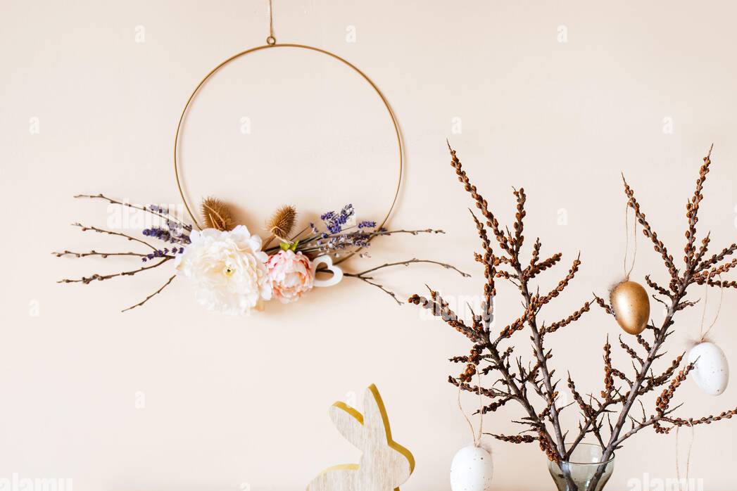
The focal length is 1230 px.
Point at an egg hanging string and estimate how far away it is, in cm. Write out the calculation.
Position in the image: (627, 243)
Edge pixels: (625, 179), (628, 279)
Apparent size = √((628 − 625)² + (279 − 179)²) = 100 px
True size ≈ 10.6 cm
Distance from the camera = focal length × true size / apparent size = 1230 × 10.6 / 100 = 130.4 cm
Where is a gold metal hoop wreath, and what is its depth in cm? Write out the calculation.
Position in the image: (300, 46)
Edge pixels: (181, 110), (397, 124)
Apparent size = √((397 − 181)² + (124 − 110)²) = 216 px
True size ≈ 22.3 cm
Distance from the camera = focal length × true size / apparent size = 1230 × 22.3 / 216 = 127.0 cm
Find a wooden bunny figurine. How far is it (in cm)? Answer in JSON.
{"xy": [360, 482], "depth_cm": 120.8}
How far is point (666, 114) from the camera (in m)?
1.279
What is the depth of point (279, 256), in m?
1.245
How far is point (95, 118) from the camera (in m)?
1.275
